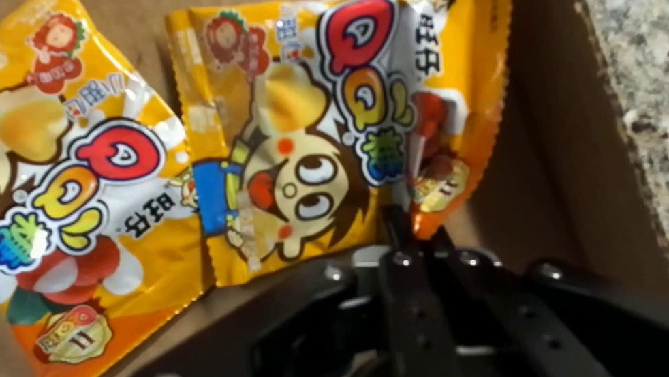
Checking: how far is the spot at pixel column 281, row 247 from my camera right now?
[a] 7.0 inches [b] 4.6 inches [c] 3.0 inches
[a]
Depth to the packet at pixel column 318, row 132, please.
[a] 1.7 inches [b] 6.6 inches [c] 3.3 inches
[b]
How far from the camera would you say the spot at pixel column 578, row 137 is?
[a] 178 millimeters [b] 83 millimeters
[a]
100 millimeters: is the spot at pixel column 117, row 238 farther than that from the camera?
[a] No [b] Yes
[b]
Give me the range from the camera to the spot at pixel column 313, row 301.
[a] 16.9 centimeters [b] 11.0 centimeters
[b]
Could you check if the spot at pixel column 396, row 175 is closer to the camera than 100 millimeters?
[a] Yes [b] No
[b]
